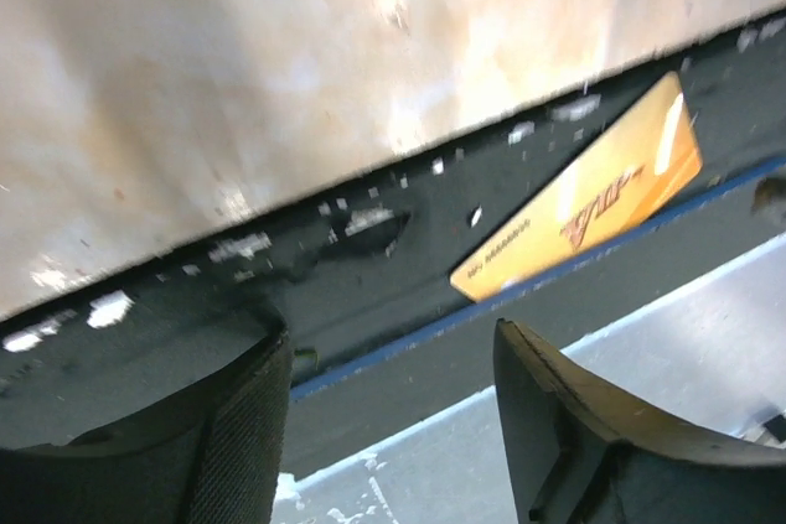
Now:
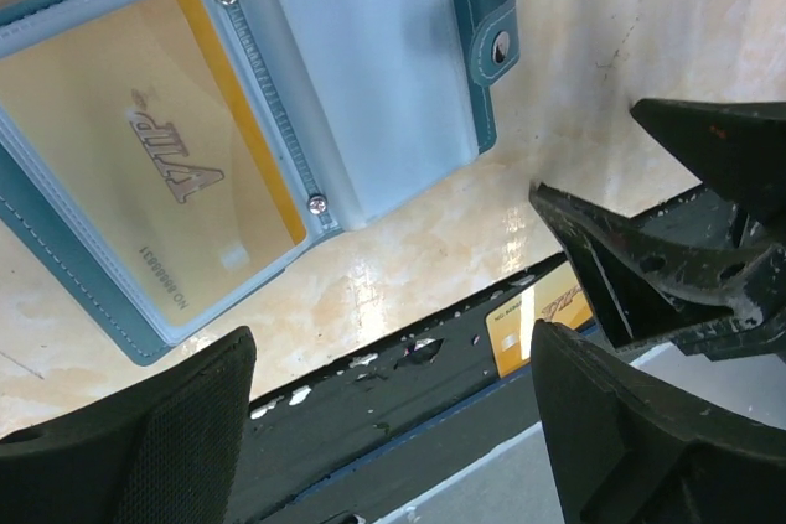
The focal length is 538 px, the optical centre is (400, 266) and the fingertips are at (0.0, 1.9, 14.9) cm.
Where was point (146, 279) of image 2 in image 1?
out of view
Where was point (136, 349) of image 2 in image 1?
out of view
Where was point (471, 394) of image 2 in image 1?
[448, 313]
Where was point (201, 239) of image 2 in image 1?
out of view
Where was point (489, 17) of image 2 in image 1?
out of view
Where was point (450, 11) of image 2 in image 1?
out of view
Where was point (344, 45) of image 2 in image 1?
out of view
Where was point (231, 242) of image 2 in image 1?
out of view
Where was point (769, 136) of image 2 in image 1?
out of view
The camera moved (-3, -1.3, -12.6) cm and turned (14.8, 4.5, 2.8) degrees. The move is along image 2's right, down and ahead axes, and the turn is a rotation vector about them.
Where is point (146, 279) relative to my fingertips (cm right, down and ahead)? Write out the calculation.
Match in image 1: out of view, so can't triangulate
Depth by eye ≈ 15.7 cm
Right of the camera = (x - centre x) · depth / focal length = (146 - 400) · 15.7 / 538 = -7.4 cm
Down from the camera = (y - centre y) · depth / focal length = (279 - 266) · 15.7 / 538 = 0.4 cm
From the fingertips = (right, down, depth) - fingertips = (-7.4, 0.4, 15.7) - (0.0, 1.9, 14.9) = (-7.4, -1.5, 0.8) cm
Between the fingers? no
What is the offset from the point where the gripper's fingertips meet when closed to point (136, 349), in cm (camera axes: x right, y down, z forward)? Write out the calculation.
Match in image 1: out of view, so can't triangulate
Depth by eye ≈ 16.9 cm
Right of the camera = (x - centre x) · depth / focal length = (136 - 400) · 16.9 / 538 = -8.3 cm
Down from the camera = (y - centre y) · depth / focal length = (349 - 266) · 16.9 / 538 = 2.6 cm
From the fingertips = (right, down, depth) - fingertips = (-8.3, 2.6, 16.9) - (0.0, 1.9, 14.9) = (-8.3, 0.7, 2.0) cm
Between the fingers? no
